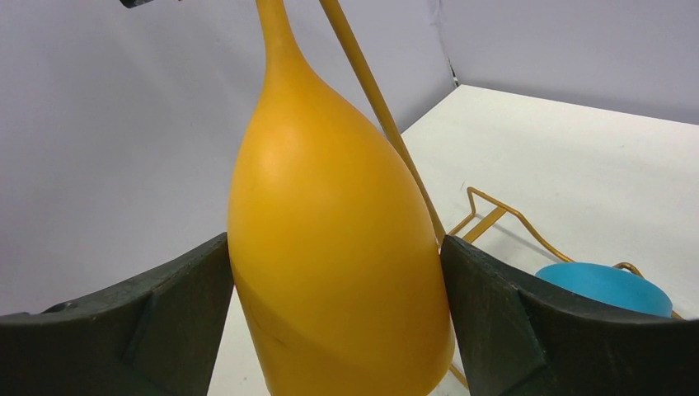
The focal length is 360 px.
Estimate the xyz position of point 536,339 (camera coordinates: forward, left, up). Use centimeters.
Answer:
(7.6, -4.1, -3.0)

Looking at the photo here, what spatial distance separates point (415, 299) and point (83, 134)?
49.3cm

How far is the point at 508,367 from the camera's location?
8.9 cm

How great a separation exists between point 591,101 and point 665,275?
275 millimetres

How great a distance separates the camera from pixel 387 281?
105 mm

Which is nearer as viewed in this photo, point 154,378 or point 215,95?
point 154,378

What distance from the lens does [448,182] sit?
49.1 centimetres

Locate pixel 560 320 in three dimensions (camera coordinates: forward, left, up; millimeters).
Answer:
(68, -41, -24)

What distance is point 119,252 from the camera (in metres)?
0.510

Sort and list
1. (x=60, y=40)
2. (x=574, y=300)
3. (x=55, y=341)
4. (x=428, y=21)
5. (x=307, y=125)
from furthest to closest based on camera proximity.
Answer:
1. (x=428, y=21)
2. (x=60, y=40)
3. (x=307, y=125)
4. (x=574, y=300)
5. (x=55, y=341)

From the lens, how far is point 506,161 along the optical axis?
1.533 ft

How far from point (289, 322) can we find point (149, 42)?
1.520 ft

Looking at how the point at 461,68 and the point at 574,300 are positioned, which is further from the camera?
the point at 461,68

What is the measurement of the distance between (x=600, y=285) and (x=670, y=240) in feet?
0.455

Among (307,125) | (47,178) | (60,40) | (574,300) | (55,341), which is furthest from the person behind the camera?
(47,178)

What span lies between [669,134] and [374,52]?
39.8 centimetres

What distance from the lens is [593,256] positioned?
0.328 m

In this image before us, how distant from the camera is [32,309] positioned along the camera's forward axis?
1.602 feet

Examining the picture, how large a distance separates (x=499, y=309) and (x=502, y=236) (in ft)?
1.062

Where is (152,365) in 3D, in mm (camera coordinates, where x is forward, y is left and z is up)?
(82, 45, -39)

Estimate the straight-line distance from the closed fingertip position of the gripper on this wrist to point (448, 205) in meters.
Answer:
0.341

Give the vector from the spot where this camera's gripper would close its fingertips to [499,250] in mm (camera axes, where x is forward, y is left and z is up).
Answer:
(230, -165, -38)

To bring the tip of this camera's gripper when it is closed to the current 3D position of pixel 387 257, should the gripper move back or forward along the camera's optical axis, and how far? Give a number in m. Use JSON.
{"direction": "back", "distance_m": 0.044}

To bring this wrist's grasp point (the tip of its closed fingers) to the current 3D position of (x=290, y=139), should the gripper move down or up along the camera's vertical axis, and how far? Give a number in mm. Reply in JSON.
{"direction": "up", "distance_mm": 35}

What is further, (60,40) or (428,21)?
(428,21)

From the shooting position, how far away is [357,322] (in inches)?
4.08

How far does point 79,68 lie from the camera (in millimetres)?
416
